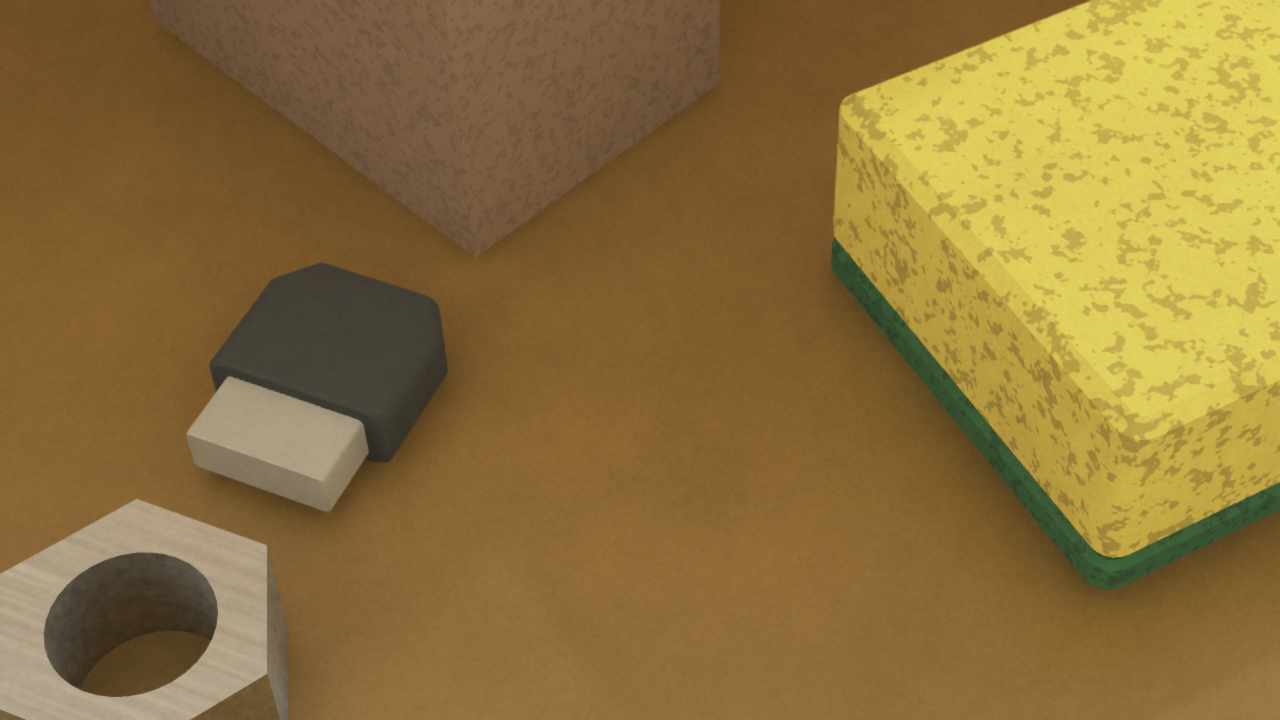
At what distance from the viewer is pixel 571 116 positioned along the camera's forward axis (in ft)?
1.045

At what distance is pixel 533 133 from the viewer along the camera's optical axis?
0.314 metres

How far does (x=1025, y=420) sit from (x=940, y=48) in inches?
3.56

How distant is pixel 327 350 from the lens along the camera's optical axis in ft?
0.968

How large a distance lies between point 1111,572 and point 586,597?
0.066 metres

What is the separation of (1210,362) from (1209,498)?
0.022 meters

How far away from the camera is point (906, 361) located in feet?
0.999

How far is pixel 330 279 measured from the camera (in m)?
0.305

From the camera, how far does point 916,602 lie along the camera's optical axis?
0.917 feet

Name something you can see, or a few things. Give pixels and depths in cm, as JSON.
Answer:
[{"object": "plug", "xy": [319, 383], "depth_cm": 29.1}]

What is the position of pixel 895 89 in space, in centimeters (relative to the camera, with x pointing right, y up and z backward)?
(3.4, 3.6, -29.3)

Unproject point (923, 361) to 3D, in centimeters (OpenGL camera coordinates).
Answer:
(3.9, 0.0, -29.9)

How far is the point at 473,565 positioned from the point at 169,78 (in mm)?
109

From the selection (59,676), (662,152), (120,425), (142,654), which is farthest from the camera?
(662,152)

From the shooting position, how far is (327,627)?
279 millimetres

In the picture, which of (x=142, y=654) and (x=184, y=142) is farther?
(x=184, y=142)

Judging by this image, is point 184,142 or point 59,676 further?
point 184,142

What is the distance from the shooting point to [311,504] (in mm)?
289
